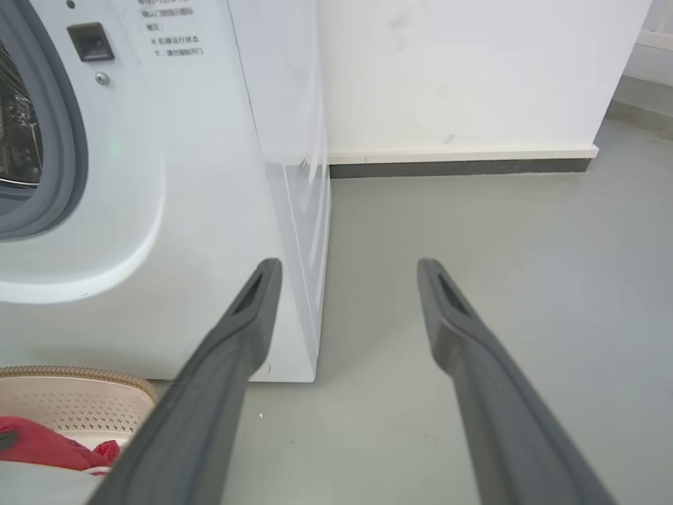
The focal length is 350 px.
farther one between the spot at pixel x=50, y=340 and the spot at pixel x=653, y=26: The spot at pixel x=653, y=26.
distance from camera to the spot at pixel x=526, y=42: 69.2 cm.
point-to-point distance the spot at pixel x=10, y=391–the spot at pixel x=410, y=454: 53.5 cm.
the spot at pixel x=358, y=143 distance from viewpoint: 88.4 cm.
camera depth of the spot at pixel x=10, y=391: 44.2 cm.
